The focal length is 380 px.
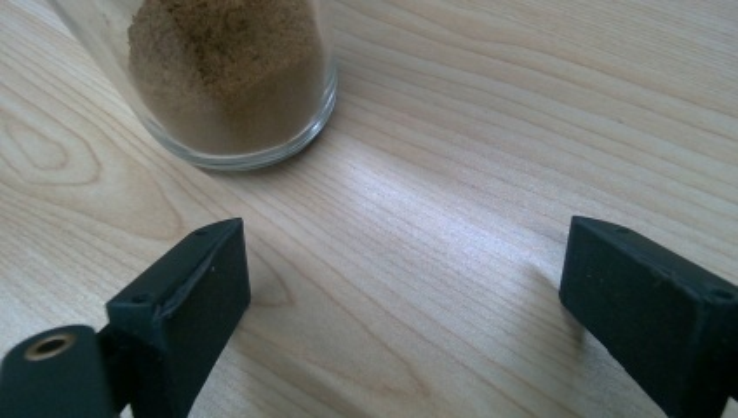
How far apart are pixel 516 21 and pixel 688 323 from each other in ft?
0.648

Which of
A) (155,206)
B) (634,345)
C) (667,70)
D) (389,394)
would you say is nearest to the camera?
(634,345)

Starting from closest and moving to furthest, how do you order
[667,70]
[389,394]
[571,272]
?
[571,272], [389,394], [667,70]

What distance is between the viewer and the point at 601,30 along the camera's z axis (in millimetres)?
209

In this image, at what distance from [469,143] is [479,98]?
0.030 meters

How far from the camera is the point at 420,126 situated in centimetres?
17.8

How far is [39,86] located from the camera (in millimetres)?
190

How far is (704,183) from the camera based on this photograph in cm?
16.1

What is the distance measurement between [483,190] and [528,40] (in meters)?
0.104

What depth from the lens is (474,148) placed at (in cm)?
17.1

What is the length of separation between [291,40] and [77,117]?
128 millimetres

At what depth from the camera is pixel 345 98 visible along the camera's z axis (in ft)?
0.613

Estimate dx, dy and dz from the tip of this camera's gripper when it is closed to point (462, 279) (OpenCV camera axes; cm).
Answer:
(2.6, 1.8, 2.9)

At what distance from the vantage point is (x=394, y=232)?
5.94 inches

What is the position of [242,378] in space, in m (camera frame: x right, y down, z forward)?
(-0.042, 0.056, 0.125)

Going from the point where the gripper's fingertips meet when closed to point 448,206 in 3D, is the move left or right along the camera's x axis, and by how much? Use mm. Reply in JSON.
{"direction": "right", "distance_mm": 24}

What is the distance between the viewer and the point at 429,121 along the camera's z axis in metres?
0.180

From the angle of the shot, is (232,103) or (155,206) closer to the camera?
(232,103)

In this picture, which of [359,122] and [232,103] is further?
[359,122]

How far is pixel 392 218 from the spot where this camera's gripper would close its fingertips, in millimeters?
42

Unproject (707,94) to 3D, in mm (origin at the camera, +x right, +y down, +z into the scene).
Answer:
(167, -57, 185)

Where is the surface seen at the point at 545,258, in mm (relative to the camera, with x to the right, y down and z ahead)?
(68, 18, 145)

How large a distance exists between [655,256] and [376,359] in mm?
86

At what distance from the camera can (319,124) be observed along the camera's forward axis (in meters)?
0.158

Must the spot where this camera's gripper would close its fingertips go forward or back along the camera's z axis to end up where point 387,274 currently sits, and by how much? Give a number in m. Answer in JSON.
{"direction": "forward", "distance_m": 0.030}

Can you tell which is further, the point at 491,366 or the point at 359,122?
the point at 359,122

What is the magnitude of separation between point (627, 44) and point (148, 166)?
251 millimetres
